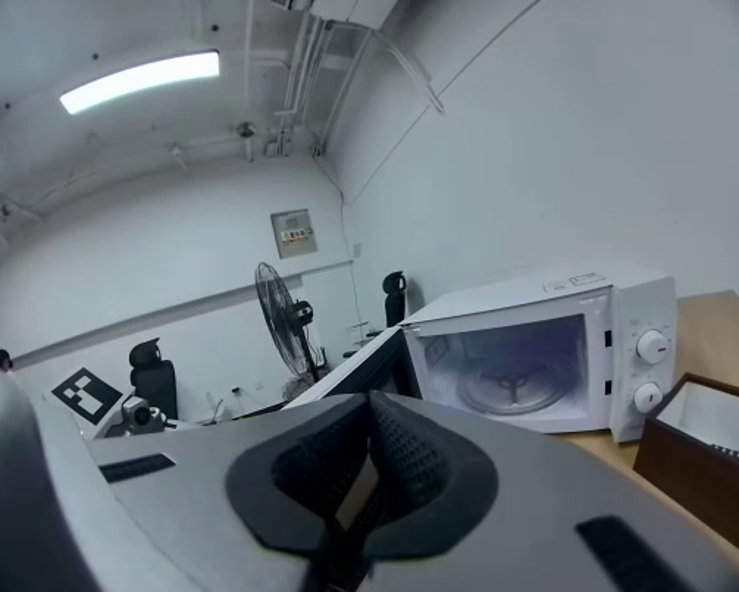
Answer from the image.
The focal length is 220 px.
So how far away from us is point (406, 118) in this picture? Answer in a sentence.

Point (406, 118) has a depth from the camera of 1.453 m.

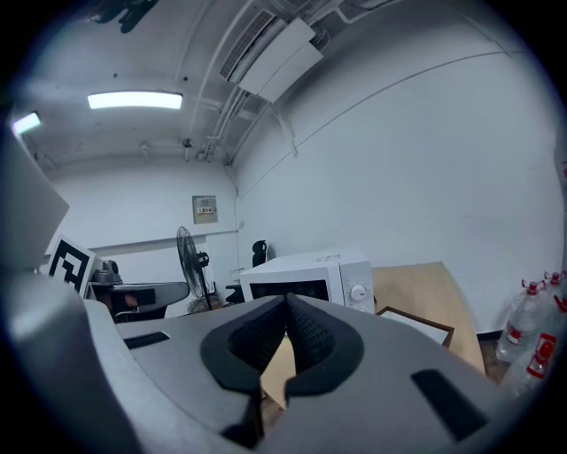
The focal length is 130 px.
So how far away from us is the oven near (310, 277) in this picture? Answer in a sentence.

The oven near (310, 277) has a depth from the camera of 0.388 m.

